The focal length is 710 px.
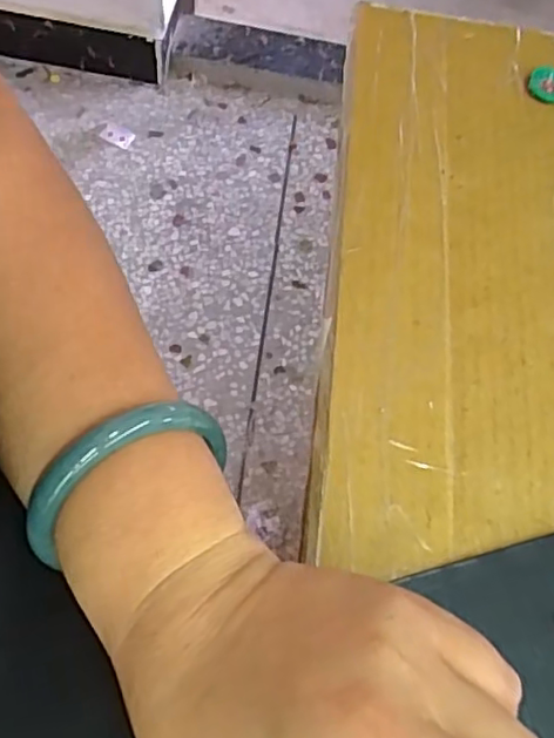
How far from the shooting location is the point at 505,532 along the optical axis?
0.844 ft

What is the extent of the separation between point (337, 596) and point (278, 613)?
1.7 cm

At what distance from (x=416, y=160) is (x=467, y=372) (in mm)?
107

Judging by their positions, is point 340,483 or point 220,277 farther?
point 220,277

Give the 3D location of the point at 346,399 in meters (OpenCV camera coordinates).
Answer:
(0.027, 0.012, 0.273)

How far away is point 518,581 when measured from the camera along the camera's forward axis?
24.9 centimetres

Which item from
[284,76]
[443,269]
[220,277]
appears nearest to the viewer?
[443,269]

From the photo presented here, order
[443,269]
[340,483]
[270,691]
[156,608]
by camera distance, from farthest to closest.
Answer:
[443,269] > [340,483] > [156,608] > [270,691]

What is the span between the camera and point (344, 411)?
27.1cm

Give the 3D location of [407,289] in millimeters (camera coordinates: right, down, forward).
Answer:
(54, -33, 294)

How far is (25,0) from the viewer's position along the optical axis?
117.4cm

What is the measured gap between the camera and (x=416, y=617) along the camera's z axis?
191 millimetres

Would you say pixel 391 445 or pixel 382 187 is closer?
pixel 391 445

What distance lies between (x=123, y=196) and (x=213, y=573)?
3.574ft

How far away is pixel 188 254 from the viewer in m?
1.179

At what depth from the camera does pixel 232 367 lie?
111.0cm

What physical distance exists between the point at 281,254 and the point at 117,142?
360 millimetres

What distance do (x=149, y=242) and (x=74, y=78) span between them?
1.261 feet

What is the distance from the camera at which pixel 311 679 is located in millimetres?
174

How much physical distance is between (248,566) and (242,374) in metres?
0.893

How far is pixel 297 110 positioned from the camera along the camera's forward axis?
129.7 centimetres

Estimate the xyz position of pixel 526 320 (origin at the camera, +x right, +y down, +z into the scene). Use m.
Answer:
(0.103, -0.020, 0.294)

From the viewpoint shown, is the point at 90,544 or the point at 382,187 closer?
the point at 90,544
